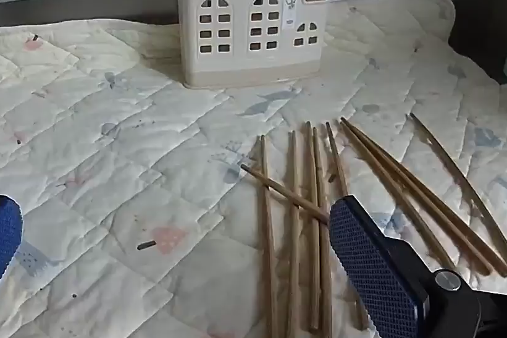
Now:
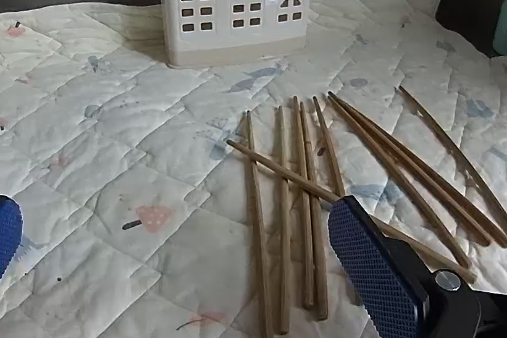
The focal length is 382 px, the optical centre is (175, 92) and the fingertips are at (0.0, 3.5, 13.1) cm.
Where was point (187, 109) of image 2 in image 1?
[202, 131]
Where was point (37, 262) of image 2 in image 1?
[52, 278]
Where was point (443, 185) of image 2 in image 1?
[448, 214]
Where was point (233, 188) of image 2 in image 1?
[245, 212]
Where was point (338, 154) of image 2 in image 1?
[348, 180]
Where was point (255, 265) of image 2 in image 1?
[264, 289]
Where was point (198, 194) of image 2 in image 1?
[211, 217]
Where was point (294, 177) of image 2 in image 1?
[305, 203]
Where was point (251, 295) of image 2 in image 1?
[259, 317]
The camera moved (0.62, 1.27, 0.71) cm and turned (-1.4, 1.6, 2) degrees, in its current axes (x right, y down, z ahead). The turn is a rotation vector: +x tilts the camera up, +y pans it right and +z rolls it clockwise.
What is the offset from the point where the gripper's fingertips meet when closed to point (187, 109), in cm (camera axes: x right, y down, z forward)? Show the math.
In image 1: (202, 131)
Lens distortion: small
Without the rotation = (202, 131) rotated by (1.4, -1.6, -2) degrees = (192, 121)
Shift in y = 121 − 109 = 12 px
Pixels from centre = 121 − 92 = 29 px
Depth = (focal length × move down − pixels from centre × move ahead) / shift = (382 × 1.27 − 29 × 0.71) / 12 = (485.14 − 20.59) / 12 = 464.55 / 12 = 38.7 cm
Right of the camera = (x − centre x) × depth / focal length = (187 − 175) × 38.7 / 382 = 1.2 cm
Down from the camera = (y − centre y) × depth / focal length = (109 − 92) × 38.7 / 382 = 1.7 cm
From the fingertips = (right, down, depth) − fingertips = (1.2, 1.7, 38.7) − (0.0, 3.5, 13.1) = (1.2, -1.8, 25.6) cm
Is that point where the fingertips would close? no
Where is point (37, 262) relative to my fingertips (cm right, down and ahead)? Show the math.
In image 1: (52, 278)
Lens distortion: too large to triangulate
Depth ≈ 23.9 cm
Right of the camera ≈ -9.8 cm
Down from the camera ≈ 12.1 cm
From the fingertips = (right, down, depth) − fingertips = (-9.8, 12.1, 23.9) − (0.0, 3.5, 13.1) = (-9.8, 8.6, 10.8) cm
Is that point where the fingertips would close? no
